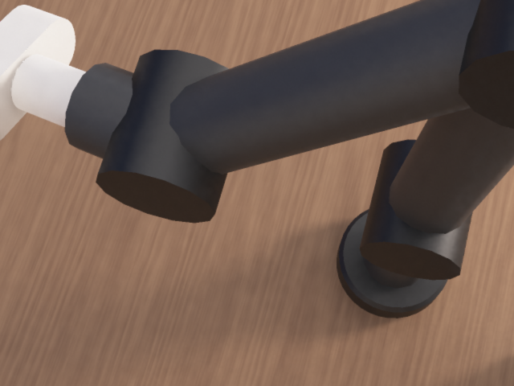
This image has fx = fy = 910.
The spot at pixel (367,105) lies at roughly 20.1 inches from the camera.
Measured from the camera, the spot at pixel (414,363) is 35.3 inches away.
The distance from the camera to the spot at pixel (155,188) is 23.7 inches.
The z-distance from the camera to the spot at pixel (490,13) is 17.5 inches.
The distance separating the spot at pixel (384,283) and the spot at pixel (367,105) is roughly 15.7 inches.
